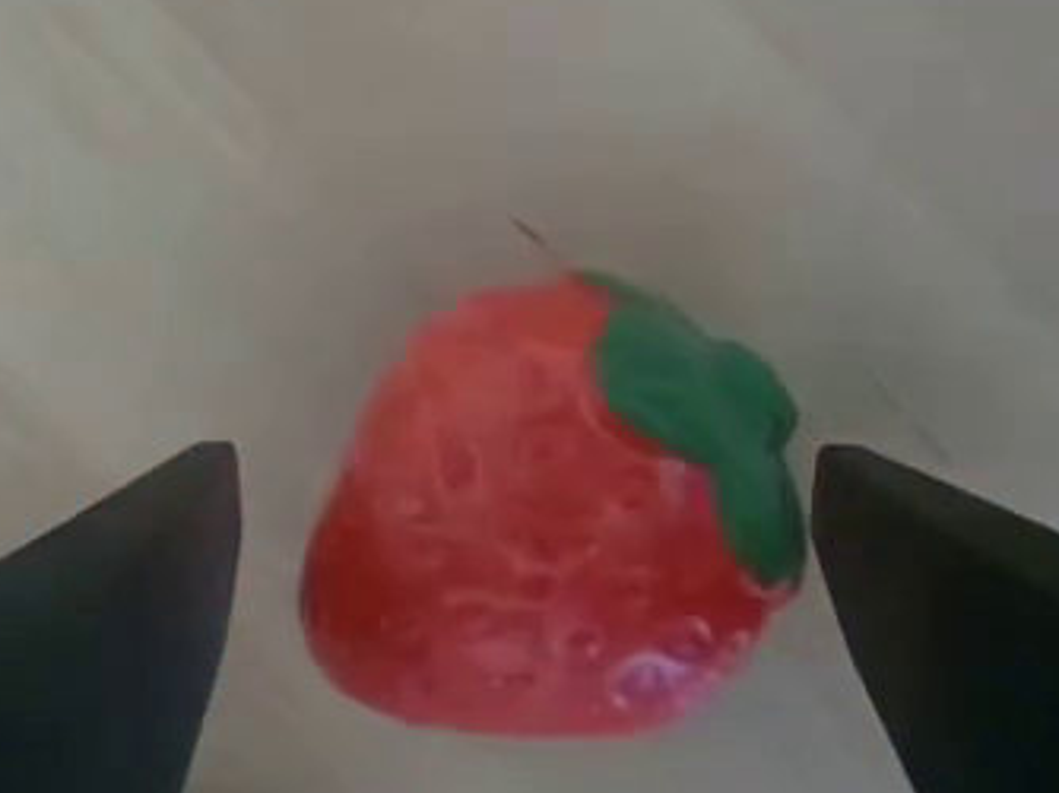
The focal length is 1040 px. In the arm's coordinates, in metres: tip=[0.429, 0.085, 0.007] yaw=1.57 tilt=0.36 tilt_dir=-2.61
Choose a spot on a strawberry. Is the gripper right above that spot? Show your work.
Strawberry: at (553, 550)
Going straight down, the gripper lands at: (566, 499)
Offset right in the picture ~ 0.001 m
Offset up in the picture ~ -0.001 m
Picture right, in the arm's axes = (cos(yaw), sin(yaw)) = (cos(1.57), sin(1.57)) = (0.001, 1.000)
Picture up, in the arm's axes = (-sin(yaw), cos(yaw)) = (-1.000, 0.001)
Move = offset right * picture right + offset up * picture up = 0.001 * (0.001, 1.000) + (-0.001) * (-1.000, 0.001) = (0.001, 0.001) m
New position = tip + move = (0.429, 0.085) + (0.001, 0.001) = (0.430, 0.086) m
Distance to move = sqrt(0.001**2 + 0.001**2) = 0.001 m
Lined up (within 0.02 m)? 0.001 < 0.02, so yes
